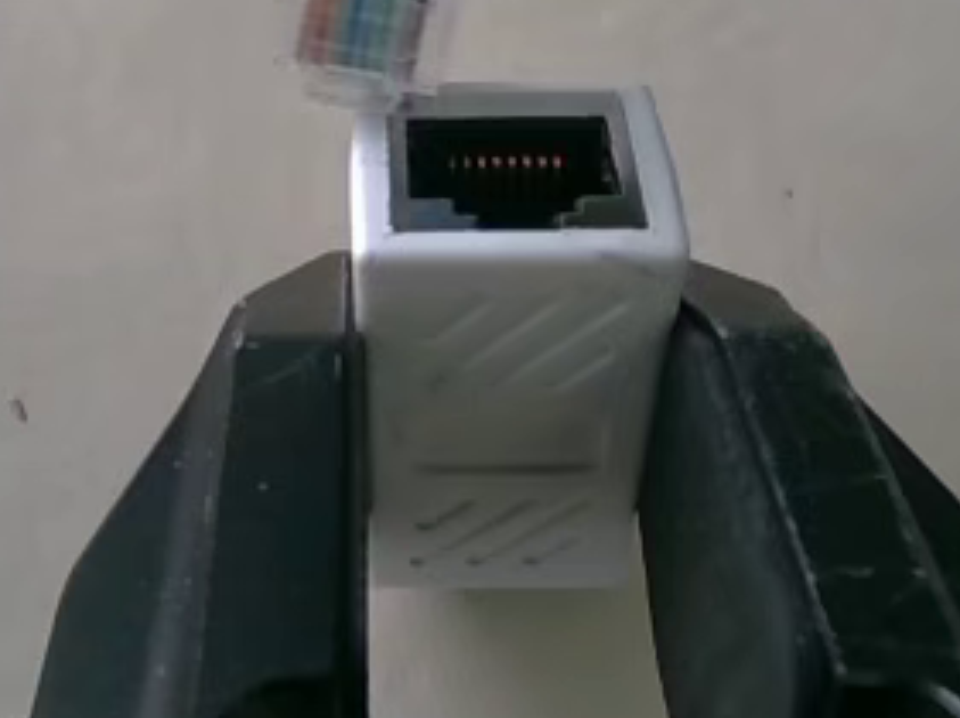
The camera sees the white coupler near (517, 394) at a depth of three inches.
